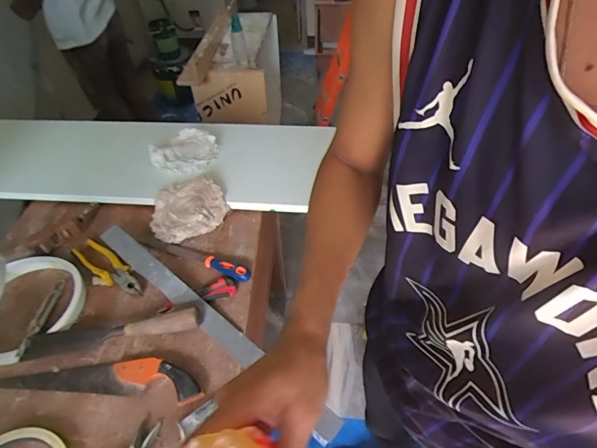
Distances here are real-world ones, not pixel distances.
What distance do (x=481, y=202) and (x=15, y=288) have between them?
2.946 ft

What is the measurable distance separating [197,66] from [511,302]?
163.7cm

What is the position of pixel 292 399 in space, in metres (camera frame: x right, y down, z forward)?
(-0.005, 0.134, 0.292)

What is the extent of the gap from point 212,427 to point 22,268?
0.754m

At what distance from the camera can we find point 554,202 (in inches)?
8.31

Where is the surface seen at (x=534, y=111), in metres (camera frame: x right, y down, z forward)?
(0.125, -0.059, 0.202)

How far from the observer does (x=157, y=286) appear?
74.6cm

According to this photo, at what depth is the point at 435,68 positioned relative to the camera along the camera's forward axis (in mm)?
240

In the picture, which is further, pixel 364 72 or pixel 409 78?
pixel 364 72

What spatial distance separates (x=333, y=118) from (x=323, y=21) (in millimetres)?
861

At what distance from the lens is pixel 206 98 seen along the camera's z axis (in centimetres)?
176.4

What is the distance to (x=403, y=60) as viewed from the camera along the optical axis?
10.80 inches

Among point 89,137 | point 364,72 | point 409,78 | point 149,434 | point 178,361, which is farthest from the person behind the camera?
point 89,137

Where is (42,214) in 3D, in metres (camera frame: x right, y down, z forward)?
(-0.624, -0.023, 0.933)

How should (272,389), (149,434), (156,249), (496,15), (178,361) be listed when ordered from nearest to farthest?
(496,15), (272,389), (149,434), (178,361), (156,249)

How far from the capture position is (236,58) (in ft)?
5.489

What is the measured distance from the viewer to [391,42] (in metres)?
0.272

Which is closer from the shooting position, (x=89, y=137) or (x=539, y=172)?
(x=539, y=172)

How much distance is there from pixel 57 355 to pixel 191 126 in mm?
637

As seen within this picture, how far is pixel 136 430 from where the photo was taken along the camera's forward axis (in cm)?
59.9

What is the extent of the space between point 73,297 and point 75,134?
470 mm

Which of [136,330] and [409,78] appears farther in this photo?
[136,330]

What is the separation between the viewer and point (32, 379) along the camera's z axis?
2.139 feet
